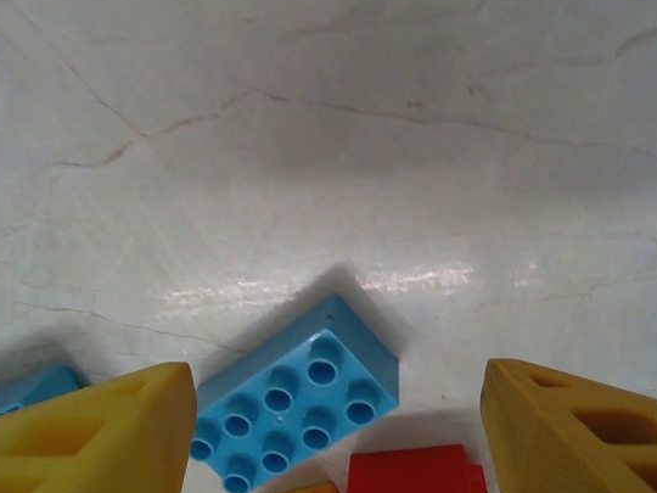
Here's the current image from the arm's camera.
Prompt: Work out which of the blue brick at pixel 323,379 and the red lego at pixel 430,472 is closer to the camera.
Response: the blue brick

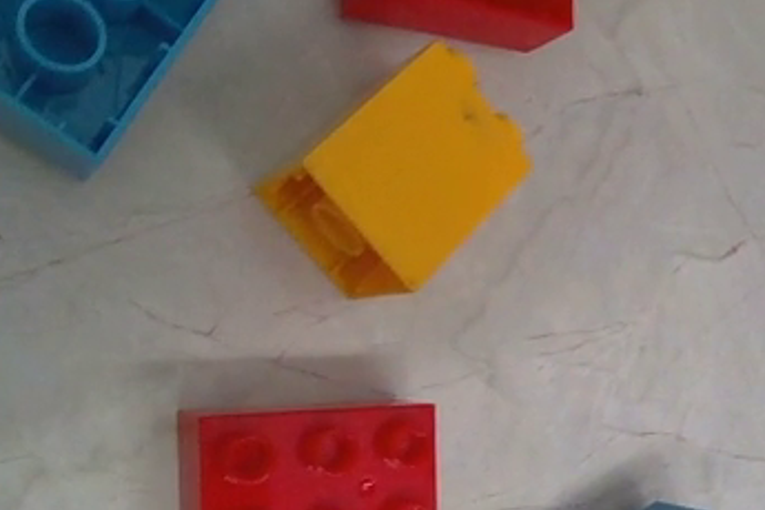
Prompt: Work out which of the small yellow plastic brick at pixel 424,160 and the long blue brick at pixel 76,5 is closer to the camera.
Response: the long blue brick

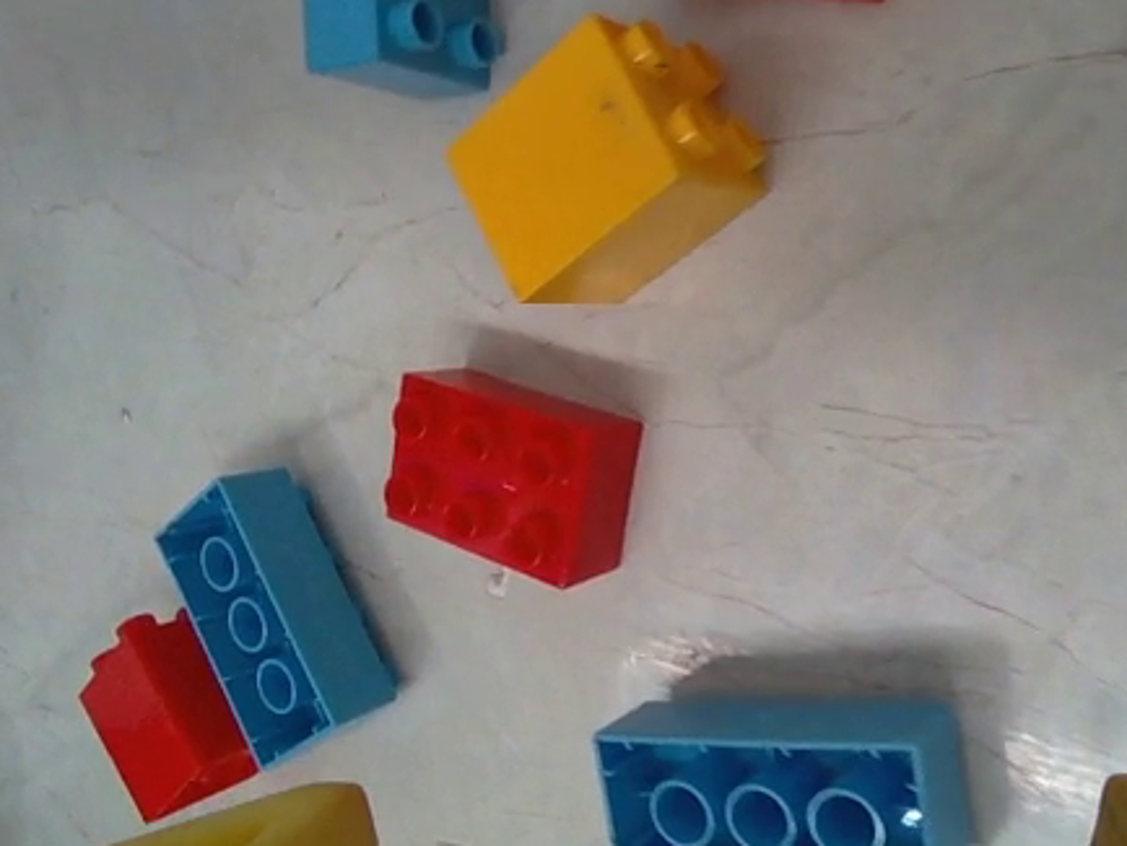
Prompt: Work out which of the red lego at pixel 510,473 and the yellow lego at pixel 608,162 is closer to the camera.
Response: the yellow lego

